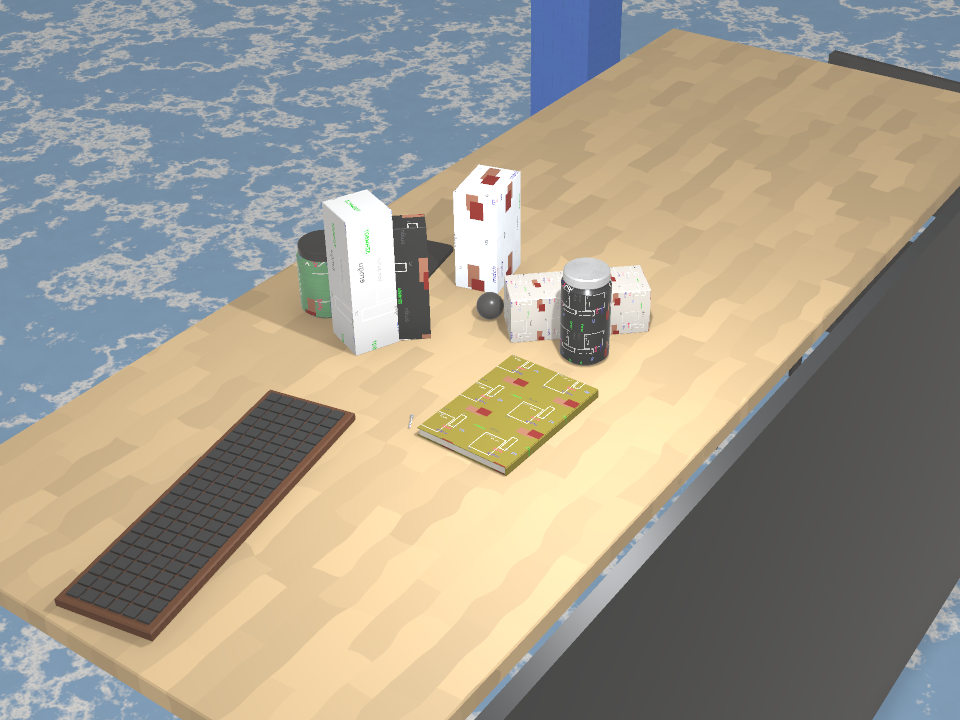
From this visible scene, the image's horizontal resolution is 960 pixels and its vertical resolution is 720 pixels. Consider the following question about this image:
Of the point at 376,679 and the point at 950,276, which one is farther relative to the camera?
the point at 950,276

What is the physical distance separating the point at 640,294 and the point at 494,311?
209 mm

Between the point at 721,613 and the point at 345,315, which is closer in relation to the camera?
the point at 721,613

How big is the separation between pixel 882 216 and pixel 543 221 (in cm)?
54.7

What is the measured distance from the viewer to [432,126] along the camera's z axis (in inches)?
186.73

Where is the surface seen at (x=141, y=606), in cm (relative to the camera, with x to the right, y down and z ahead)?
(-36.6, 26.7, 149.4)

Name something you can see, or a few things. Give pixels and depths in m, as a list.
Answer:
- box [487,228]: 1.990 m
- keyboard [204,516]: 1.615 m

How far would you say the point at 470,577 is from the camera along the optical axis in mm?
1544

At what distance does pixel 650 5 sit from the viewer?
5694mm

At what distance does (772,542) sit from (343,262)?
668 mm

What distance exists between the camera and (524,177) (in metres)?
2.363

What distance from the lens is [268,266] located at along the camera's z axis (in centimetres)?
396.7

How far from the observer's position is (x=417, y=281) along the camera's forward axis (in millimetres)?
1895

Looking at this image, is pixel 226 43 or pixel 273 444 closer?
pixel 273 444

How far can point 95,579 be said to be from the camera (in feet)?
5.010

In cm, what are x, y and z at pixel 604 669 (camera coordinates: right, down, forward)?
(11.7, 29.2, 130.2)

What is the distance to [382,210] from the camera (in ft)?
5.989

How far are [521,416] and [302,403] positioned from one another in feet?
0.937
